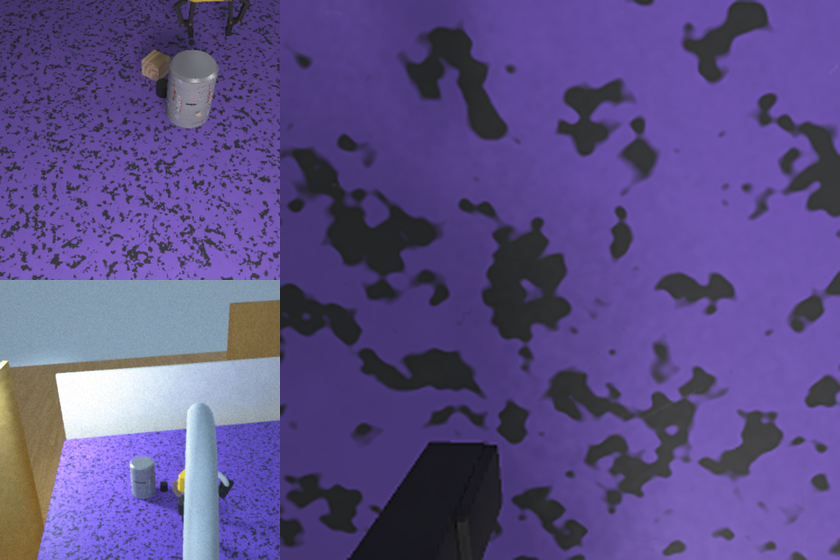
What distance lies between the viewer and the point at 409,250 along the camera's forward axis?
141 mm

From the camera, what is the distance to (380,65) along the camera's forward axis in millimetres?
128

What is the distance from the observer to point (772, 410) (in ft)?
0.487

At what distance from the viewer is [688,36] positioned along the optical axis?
120mm

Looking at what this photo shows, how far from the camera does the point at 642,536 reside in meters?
0.164

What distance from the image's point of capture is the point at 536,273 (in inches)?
5.55

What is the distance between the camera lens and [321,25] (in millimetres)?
126
